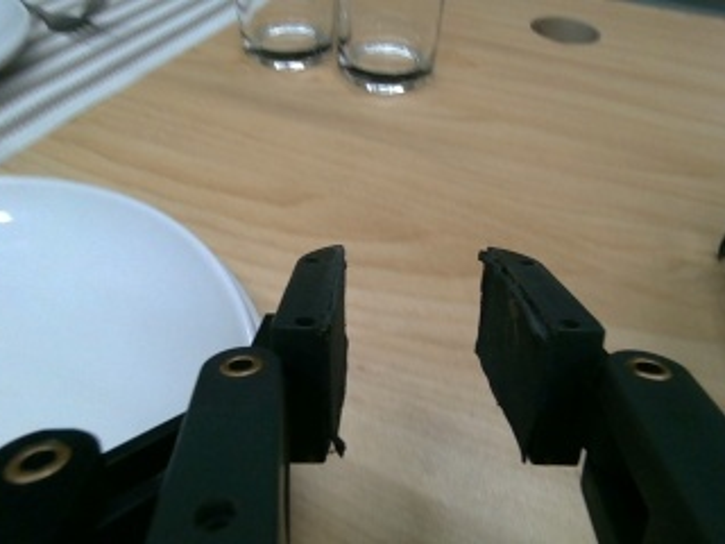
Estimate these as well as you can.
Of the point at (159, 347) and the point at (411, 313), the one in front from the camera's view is the point at (159, 347).
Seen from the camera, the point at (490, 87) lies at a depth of 28.6 centimeters.
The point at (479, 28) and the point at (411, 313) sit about 26.6 centimeters from each other.
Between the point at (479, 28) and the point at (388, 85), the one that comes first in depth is the point at (388, 85).
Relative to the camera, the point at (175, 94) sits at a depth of 26.9 centimeters.
